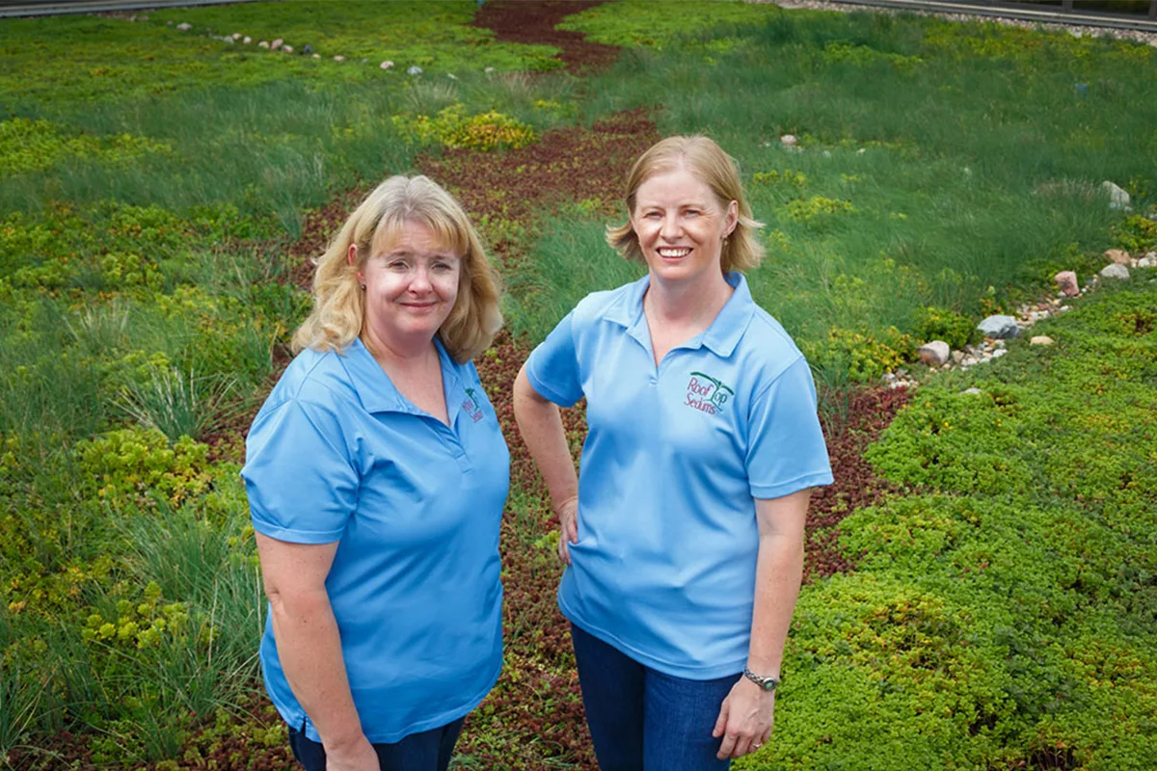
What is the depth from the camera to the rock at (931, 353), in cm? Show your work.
Edges: (917, 352), (950, 352)
True size parallel to the image plane: about 23.2 cm
Size in pixels = 950 - 917 = 33 px
Focal length: about 960 px
Distance from the camera = focal length * true size / size in pixels = 960 * 23.2 / 33 = 674.9 cm
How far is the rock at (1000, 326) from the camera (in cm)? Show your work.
Edges: (976, 326), (1018, 326)
True size parallel to the image plane: about 31.2 cm
Size in pixels = 1018 - 976 = 42 px
Distance from the camera = focal length * true size / size in pixels = 960 * 31.2 / 42 = 713.1 cm
